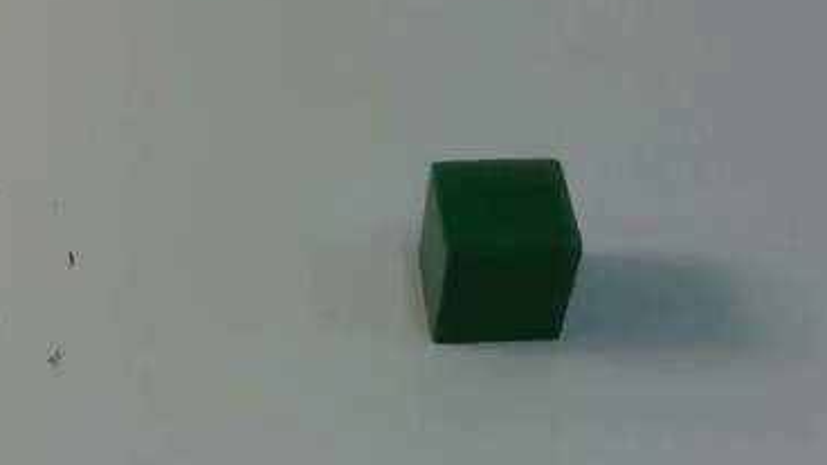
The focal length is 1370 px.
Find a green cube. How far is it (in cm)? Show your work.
Position in the image: (500, 257)
Edge pixels: (496, 160), (503, 340)
Size in the image = sqrt((503 - 496)**2 + (340 - 160)**2) = 180 px
Real size ~ 6.7 cm
Distance = focal length * real size / size in the image = 1370 * 6.7 / 180 = 51.0 cm
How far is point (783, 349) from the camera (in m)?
0.517
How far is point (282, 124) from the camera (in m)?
0.606
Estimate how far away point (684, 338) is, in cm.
52.1
